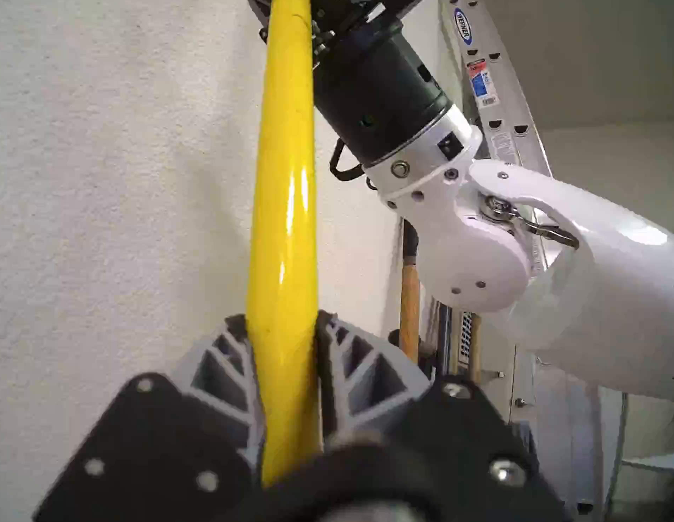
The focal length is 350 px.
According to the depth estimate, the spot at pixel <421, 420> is 0.07 metres from the camera.
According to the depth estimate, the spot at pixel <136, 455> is 0.06 metres from the camera.
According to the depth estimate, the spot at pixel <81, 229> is 0.20 metres from the camera.
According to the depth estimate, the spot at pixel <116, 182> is 0.22 metres from the camera.
